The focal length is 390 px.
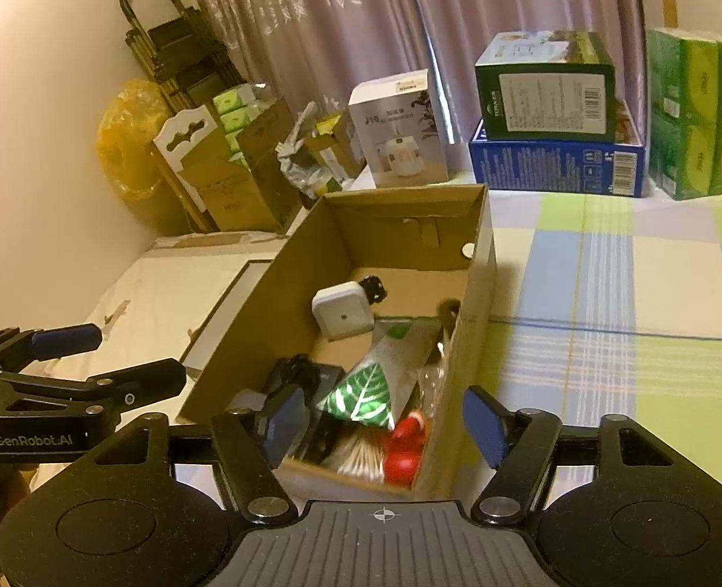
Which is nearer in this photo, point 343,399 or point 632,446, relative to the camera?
point 632,446

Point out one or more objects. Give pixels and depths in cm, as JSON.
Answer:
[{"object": "table", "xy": [648, 293], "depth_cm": 38.3}]

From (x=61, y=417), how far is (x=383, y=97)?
24.04 inches

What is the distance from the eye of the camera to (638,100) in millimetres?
1089

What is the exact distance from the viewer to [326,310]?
0.459 metres

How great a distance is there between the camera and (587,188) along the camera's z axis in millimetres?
531

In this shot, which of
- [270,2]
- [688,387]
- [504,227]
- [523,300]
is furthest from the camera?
[270,2]

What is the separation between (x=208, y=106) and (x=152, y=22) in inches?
24.60

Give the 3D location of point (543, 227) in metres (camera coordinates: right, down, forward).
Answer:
(0.262, -0.096, 0.519)

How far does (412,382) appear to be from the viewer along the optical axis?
350 millimetres

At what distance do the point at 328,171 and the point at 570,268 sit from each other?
940mm

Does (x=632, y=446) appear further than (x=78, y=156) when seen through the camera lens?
No

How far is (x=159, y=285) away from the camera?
1.332 meters

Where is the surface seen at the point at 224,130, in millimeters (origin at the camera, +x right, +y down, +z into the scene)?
(-558, -655, 1432)

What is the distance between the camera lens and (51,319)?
1.233 metres

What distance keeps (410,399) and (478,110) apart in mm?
1496

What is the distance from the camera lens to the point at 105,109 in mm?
1289

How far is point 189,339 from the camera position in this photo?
1056mm
